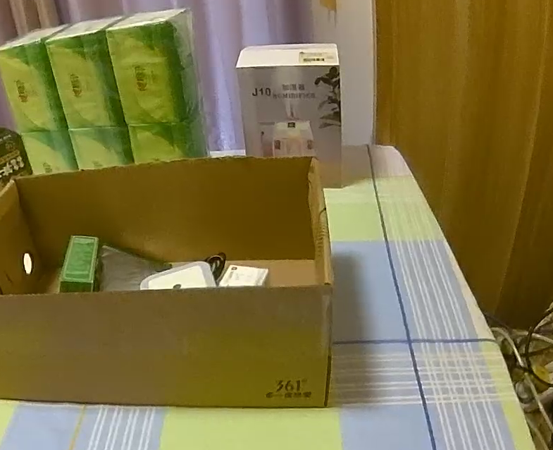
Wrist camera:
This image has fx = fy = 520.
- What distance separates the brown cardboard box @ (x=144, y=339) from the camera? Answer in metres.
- 0.376 metres
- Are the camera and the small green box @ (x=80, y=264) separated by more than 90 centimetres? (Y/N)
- N
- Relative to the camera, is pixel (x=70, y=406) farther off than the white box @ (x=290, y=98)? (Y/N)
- N
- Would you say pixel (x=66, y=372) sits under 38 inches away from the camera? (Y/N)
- Y
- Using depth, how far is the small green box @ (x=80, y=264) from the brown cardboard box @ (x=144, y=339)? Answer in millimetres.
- 146 millimetres
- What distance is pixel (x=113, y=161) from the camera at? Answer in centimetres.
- 68.3 centimetres
